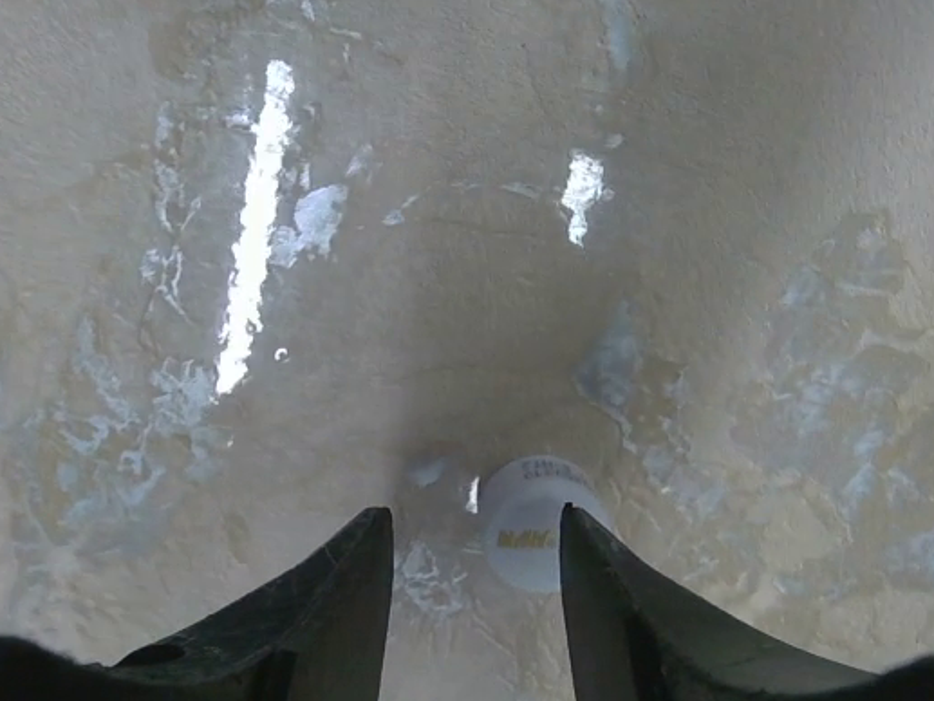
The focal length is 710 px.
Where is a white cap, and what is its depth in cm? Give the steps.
Location: (524, 499)
Opposite edges: (495, 570), (577, 467)
Span in the image = √((577 - 495)² + (570 - 467)²) = 132 px
Actual span ≈ 3.0 cm
Distance from the camera = focal length · actual span / span in the image = 710 · 3.0 / 132 = 16.1 cm
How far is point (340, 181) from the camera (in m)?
0.142
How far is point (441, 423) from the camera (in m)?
0.162
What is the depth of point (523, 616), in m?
0.184
